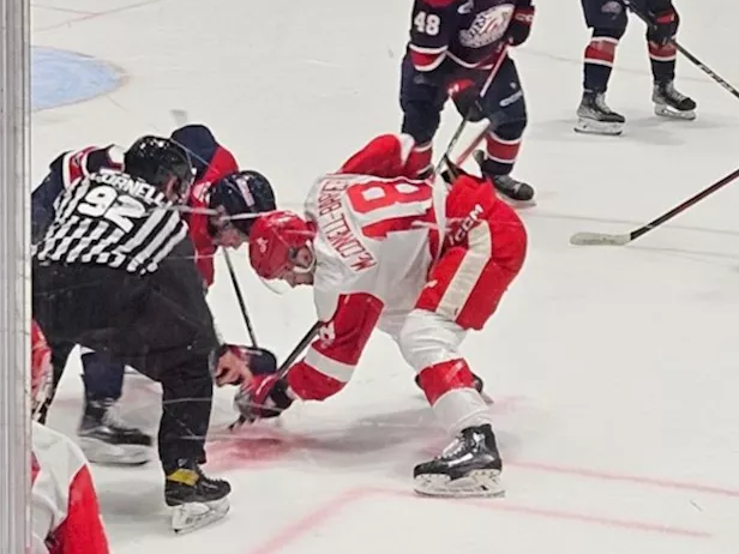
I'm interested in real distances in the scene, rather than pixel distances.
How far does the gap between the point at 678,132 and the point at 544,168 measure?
3.50ft

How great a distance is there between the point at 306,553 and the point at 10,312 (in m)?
2.76

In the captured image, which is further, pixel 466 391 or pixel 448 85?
pixel 448 85

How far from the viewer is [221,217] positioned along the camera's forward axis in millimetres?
6305

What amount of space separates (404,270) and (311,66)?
22.3ft

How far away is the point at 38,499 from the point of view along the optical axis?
391 cm

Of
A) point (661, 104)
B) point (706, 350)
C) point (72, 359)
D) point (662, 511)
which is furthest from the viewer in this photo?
point (661, 104)

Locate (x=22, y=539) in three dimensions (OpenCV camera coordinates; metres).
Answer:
(-0.27, 0.20, 3.52)

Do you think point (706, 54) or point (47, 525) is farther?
point (706, 54)

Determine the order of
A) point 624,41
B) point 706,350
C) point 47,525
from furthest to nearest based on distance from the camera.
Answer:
point 624,41, point 706,350, point 47,525

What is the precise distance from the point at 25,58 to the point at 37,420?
0.69 meters

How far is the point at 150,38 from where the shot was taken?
13949 millimetres

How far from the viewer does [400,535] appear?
634 cm

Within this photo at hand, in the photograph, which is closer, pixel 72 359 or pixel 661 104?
pixel 72 359

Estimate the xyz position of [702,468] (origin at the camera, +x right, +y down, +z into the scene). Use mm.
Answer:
(514, 295, 7001)

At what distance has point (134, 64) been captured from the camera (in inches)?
501

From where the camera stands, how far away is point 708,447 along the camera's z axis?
7.20m

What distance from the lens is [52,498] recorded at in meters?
3.96

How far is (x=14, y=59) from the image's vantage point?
3360 mm

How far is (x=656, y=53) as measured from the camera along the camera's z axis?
42.7 feet

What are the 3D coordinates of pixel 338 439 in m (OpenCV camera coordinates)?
(-0.05, 0.26, 7.15)

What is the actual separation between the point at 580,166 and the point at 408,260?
4.79 meters

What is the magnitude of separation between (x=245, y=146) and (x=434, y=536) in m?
5.01
